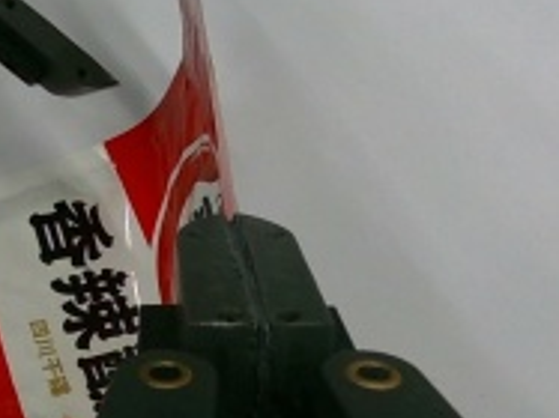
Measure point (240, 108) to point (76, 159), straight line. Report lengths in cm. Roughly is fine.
It comes to 7 centimeters.

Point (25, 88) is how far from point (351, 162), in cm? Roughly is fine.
Best guess: 13 centimeters.

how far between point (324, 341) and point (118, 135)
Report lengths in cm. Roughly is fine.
Around 18 centimeters, point to point.

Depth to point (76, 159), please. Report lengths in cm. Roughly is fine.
It's roughly 24 centimeters from the lens.

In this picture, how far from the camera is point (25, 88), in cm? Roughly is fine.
Around 25 centimeters.

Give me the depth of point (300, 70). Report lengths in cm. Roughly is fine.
Roughly 27 centimeters from the viewpoint.

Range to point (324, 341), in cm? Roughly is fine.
Around 8 centimeters.

